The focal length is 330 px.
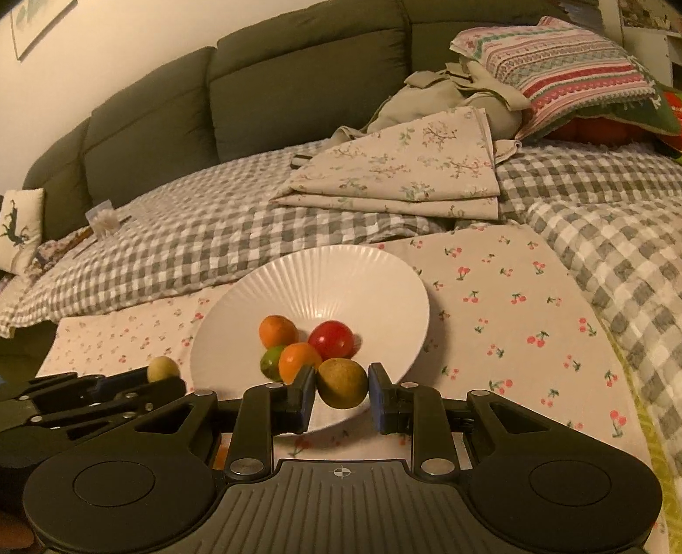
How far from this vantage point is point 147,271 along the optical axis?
0.442m

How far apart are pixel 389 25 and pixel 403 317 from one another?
31.84 inches

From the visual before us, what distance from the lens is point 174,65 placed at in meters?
0.826

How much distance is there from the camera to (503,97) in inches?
15.28

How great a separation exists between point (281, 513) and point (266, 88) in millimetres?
938

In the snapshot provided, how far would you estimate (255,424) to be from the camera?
0.073m

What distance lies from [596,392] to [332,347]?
20.4cm

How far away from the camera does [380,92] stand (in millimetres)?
715

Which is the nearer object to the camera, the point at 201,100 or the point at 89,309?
the point at 89,309

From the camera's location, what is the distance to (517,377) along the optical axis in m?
0.204

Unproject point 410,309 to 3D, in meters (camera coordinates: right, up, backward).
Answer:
(0.056, -0.026, -0.258)

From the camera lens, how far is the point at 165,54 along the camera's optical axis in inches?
34.49

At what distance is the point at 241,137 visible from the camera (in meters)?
0.830

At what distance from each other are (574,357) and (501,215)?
21.0cm

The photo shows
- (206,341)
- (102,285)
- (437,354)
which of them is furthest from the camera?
(102,285)

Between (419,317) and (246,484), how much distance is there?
207 millimetres

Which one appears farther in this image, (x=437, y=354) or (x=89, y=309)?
(x=89, y=309)

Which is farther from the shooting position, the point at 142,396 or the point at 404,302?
the point at 404,302

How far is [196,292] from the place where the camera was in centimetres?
42.1

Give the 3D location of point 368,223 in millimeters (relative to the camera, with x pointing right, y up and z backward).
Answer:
(33, 64, -386)

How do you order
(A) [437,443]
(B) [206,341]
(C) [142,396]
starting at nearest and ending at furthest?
(A) [437,443], (C) [142,396], (B) [206,341]

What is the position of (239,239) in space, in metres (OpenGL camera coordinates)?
(-0.137, 0.051, -0.425)

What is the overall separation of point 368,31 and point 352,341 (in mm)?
815
